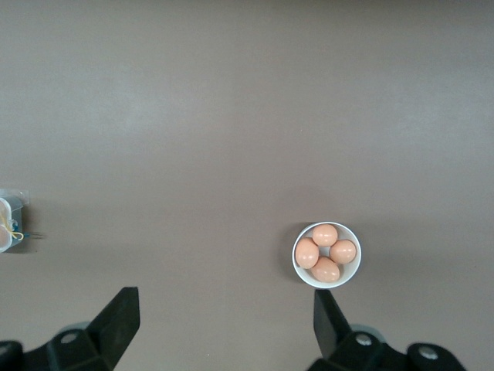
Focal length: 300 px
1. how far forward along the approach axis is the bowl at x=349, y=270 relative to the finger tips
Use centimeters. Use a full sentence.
Moving straight along its axis, the tool tip reaches the level of the bowl at x=349, y=270 after 34.2 cm.
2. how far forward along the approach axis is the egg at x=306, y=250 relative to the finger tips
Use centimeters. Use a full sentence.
Moving straight along its axis, the tool tip reaches the level of the egg at x=306, y=250 after 34.1 cm.
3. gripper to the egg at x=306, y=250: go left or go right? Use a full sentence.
For alignment with the egg at x=306, y=250, the direction of travel is right.
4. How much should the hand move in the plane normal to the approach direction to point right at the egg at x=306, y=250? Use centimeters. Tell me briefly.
It's 11.2 cm to the right and 9.1 cm down.
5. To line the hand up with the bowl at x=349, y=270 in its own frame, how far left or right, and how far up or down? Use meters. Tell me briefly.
Shift 0.189 m to the right and 0.126 m down.
